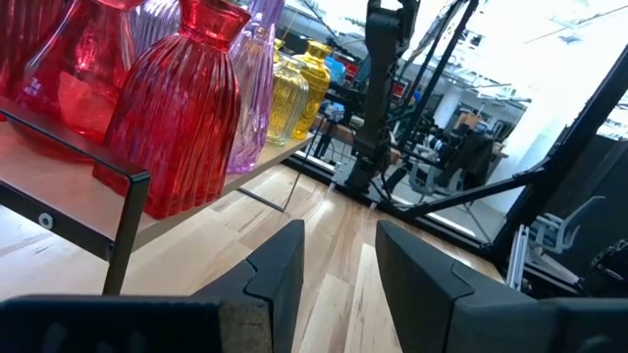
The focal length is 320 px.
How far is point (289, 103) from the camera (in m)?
0.358
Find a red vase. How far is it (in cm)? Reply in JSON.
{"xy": [171, 130], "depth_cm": 15.7}
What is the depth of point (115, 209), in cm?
15.5
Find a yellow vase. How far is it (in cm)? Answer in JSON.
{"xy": [315, 72], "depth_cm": 39.7}
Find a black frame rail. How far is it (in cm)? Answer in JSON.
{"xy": [112, 249], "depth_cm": 13.7}
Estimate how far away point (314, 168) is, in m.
0.800
